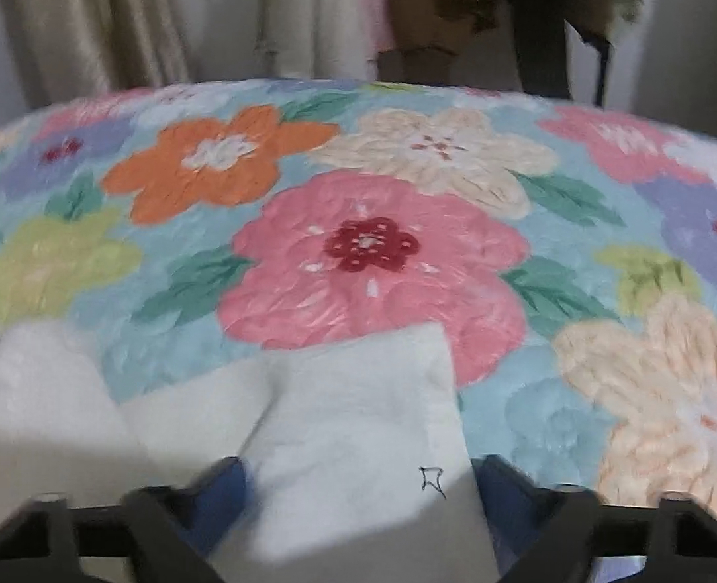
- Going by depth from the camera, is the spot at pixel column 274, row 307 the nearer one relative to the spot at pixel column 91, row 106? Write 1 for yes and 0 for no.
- 1
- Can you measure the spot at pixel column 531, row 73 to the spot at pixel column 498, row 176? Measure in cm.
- About 46.3 centimetres, straight-line.
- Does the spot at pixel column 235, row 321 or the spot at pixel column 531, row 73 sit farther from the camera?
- The spot at pixel column 531, row 73 is further.
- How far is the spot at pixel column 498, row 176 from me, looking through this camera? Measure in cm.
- Somewhere near 29.8 centimetres.
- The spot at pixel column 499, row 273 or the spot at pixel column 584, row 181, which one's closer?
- Looks like the spot at pixel column 499, row 273.
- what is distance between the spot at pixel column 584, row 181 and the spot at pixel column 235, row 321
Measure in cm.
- Around 23.6 centimetres.
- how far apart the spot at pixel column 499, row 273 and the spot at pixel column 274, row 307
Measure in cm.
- Straight line: 10.4 centimetres.
